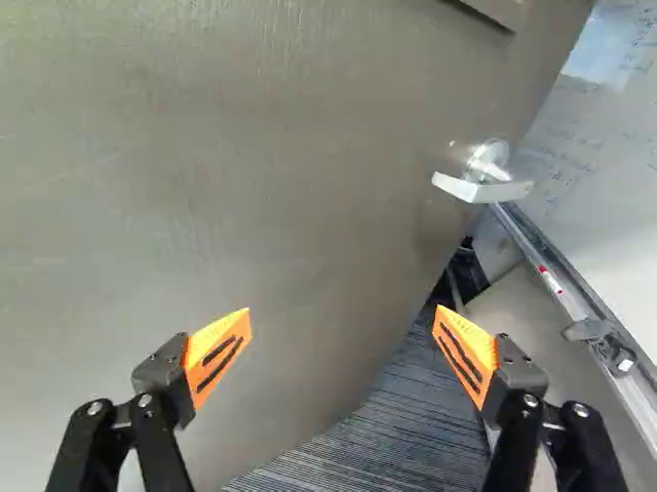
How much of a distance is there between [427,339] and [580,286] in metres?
0.71

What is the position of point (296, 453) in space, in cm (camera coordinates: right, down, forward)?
(-14.0, 67.8, 83.0)

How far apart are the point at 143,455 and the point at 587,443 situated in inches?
6.25

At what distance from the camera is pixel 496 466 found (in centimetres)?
8.1

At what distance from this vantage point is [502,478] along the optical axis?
3.03 inches

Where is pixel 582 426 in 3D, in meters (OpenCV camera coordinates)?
(0.096, 0.067, 0.091)

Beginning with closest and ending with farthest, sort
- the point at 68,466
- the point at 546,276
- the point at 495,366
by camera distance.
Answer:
the point at 68,466, the point at 495,366, the point at 546,276

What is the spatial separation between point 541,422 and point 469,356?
43mm

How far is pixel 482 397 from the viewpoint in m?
0.12

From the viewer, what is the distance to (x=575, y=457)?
0.09m

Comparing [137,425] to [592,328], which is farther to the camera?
[592,328]

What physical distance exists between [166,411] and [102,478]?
2.7 centimetres

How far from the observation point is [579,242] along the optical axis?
0.78 meters

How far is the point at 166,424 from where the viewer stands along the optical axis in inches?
3.67

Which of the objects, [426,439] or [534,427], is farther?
[426,439]

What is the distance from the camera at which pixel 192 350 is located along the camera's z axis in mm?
128

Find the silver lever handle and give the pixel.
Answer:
(480, 189)

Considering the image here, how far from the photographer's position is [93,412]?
0.311 feet
